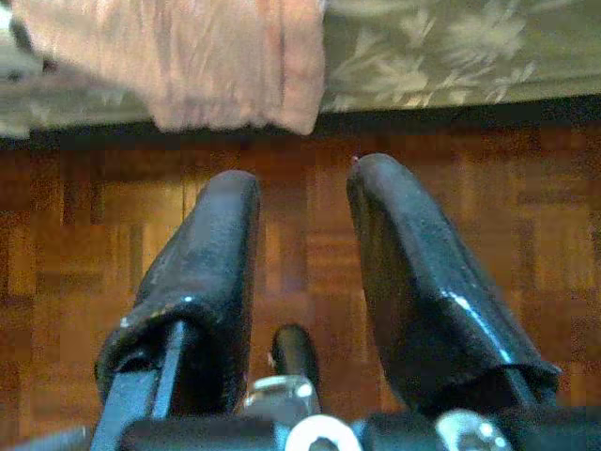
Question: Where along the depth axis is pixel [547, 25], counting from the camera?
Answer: 14.4 in

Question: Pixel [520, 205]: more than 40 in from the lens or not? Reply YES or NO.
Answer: NO

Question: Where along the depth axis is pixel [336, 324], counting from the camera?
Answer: 27.4 in

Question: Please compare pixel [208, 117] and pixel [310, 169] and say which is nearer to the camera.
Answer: pixel [208, 117]

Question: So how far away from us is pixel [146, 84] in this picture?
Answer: 15.3 in

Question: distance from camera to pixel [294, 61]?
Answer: 14.8 in

